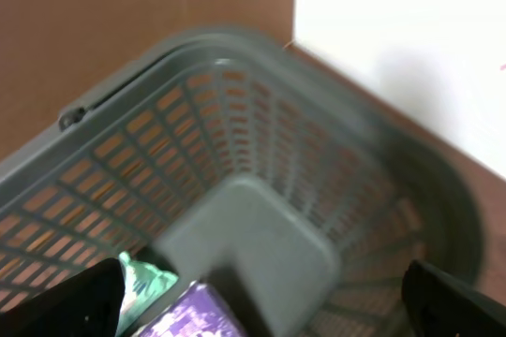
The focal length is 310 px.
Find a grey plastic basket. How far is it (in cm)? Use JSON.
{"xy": [227, 165], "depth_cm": 44.9}
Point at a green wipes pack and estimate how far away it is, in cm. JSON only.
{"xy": [148, 281], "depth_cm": 39.4}
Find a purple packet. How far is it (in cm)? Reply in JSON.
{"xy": [198, 317], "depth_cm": 33.6}
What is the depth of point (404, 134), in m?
0.223
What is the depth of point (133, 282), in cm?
38.1
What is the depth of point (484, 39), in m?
0.365
